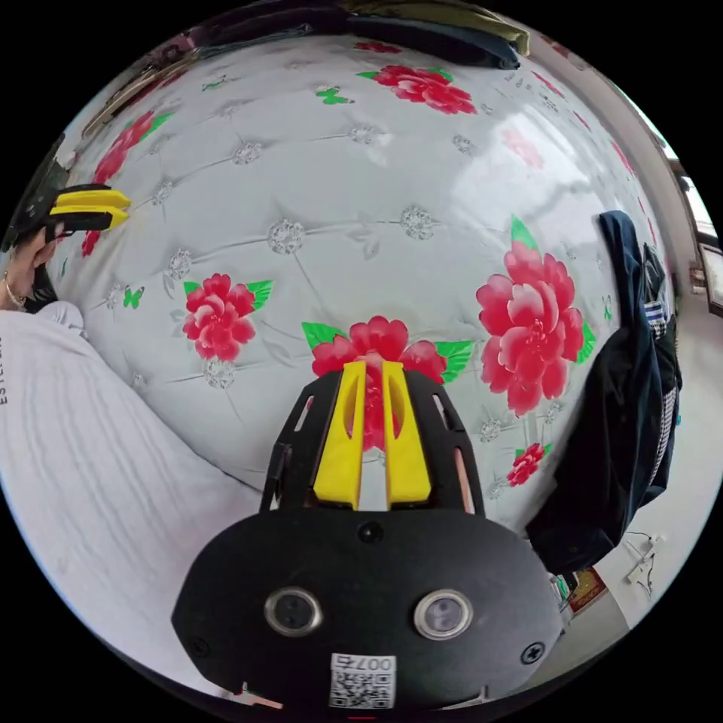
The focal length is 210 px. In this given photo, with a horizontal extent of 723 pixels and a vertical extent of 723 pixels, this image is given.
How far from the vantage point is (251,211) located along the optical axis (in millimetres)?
144

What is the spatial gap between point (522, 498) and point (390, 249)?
1.354 ft

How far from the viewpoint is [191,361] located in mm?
165

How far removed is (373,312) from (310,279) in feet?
0.199

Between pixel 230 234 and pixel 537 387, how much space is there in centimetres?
36.7

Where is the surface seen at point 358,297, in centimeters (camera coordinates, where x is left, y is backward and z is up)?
(0.1, -17.1, 5.9)

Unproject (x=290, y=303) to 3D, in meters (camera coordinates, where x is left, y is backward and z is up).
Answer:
(0.059, -0.167, 0.055)

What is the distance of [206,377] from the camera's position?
16.9 centimetres

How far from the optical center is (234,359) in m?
0.171

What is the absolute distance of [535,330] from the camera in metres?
0.186

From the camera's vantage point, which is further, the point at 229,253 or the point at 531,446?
the point at 531,446

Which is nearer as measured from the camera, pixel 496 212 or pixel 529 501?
pixel 496 212

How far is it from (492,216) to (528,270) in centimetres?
6.9

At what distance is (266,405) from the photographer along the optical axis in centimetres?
18.2

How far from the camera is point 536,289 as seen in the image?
6.94 inches

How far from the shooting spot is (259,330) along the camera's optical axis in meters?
0.170

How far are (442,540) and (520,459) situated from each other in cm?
28.9

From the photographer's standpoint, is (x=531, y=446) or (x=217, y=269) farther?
(x=531, y=446)

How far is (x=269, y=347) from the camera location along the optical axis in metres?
0.173

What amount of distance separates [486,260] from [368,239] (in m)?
0.115

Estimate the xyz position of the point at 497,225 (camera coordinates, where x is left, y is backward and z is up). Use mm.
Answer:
(-141, -160, 146)
